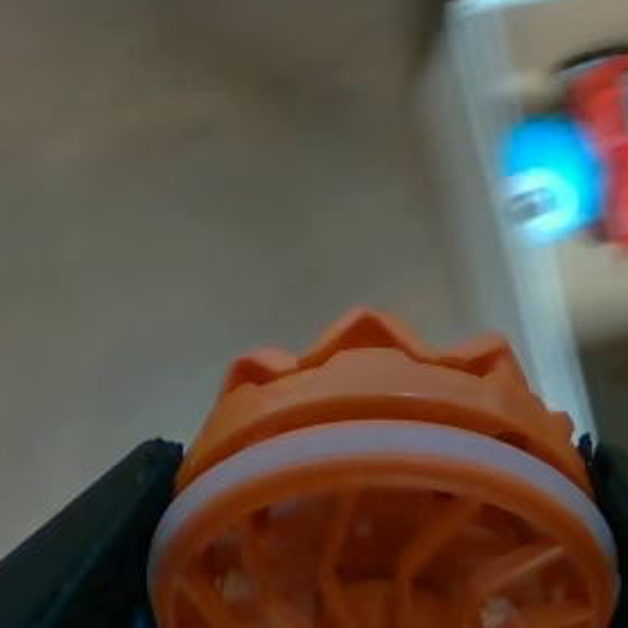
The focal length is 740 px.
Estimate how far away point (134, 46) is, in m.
0.360
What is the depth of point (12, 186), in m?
0.341
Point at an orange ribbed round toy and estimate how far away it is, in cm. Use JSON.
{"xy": [385, 507], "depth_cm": 7.3}
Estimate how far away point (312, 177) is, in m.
0.358
